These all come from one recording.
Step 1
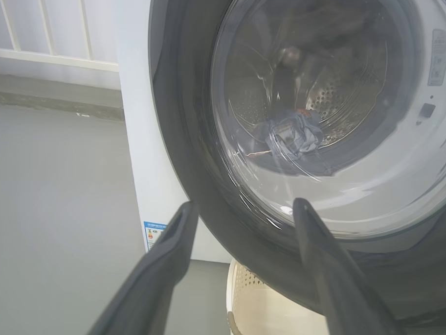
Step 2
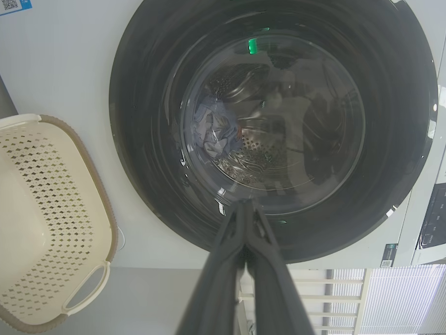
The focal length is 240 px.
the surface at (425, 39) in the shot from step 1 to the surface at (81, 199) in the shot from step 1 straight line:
93.4 centimeters.
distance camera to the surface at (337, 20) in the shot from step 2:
29.1 centimeters.
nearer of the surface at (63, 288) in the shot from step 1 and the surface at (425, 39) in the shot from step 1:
The surface at (425, 39) in the shot from step 1.
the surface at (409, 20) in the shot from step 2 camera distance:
26.0 centimeters.
